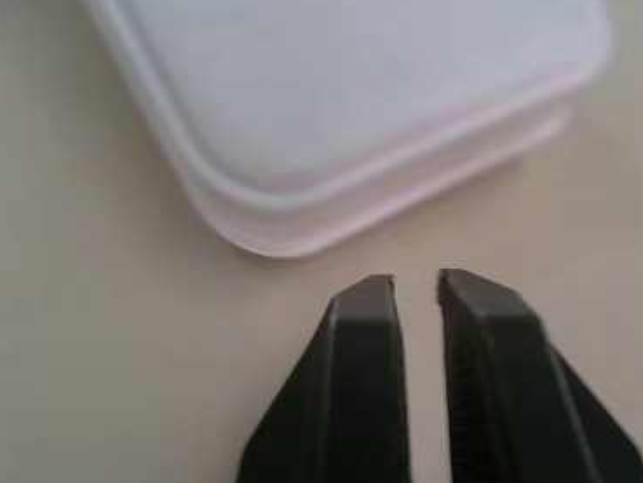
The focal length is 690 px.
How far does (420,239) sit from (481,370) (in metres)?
0.069

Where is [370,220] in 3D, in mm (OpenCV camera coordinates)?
(9, -4, 127)

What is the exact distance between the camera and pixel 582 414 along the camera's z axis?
0.063 metres

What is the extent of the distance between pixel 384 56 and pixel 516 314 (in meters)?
0.059

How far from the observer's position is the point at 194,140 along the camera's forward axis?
109mm

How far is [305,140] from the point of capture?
0.358 ft

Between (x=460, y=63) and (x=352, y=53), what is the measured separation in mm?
19

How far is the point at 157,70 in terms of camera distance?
0.372 ft

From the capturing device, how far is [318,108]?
11.1 cm

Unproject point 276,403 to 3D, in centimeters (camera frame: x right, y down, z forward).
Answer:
(-0.4, 1.6, 6.9)

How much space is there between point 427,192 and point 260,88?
0.038 metres

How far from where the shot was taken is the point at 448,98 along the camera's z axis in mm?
115

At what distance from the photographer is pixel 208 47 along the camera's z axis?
114 millimetres

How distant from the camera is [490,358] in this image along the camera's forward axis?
6.7cm

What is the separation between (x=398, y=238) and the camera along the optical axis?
134 millimetres

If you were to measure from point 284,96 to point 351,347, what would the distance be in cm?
5.4

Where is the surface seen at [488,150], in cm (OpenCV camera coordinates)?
(3.2, -1.7, 12.9)

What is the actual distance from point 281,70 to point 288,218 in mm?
24
